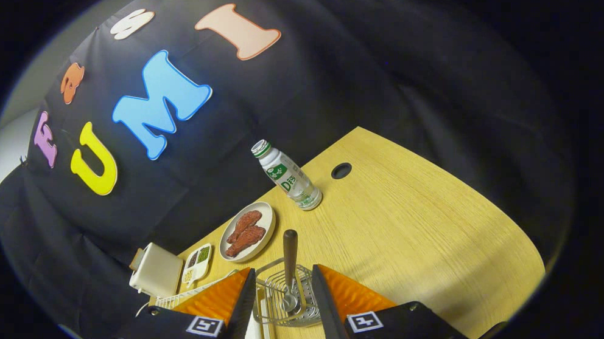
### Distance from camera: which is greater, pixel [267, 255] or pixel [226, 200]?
Pixel [226, 200]

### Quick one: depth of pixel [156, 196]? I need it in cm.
59.1 centimeters

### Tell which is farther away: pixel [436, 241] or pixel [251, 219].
Pixel [251, 219]

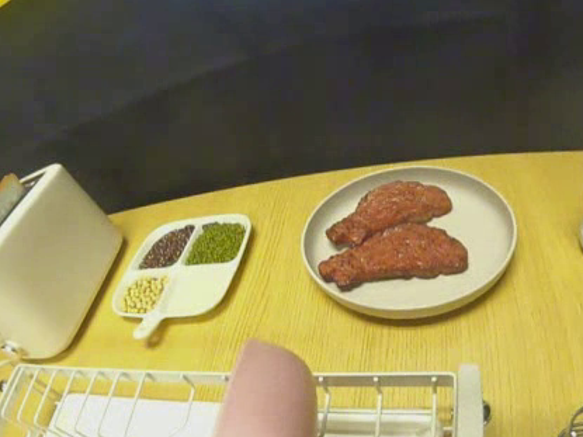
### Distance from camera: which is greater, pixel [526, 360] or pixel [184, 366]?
Pixel [184, 366]

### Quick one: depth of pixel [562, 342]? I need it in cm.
28.3 centimeters

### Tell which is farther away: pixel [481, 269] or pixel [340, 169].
Pixel [340, 169]

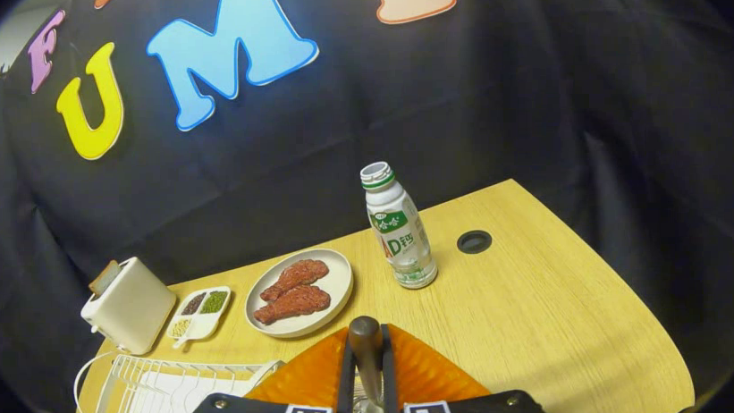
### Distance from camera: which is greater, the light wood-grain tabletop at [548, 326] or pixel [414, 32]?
Pixel [414, 32]

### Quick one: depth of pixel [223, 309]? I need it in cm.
47.0 centimeters

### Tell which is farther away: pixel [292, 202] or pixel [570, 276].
Pixel [292, 202]

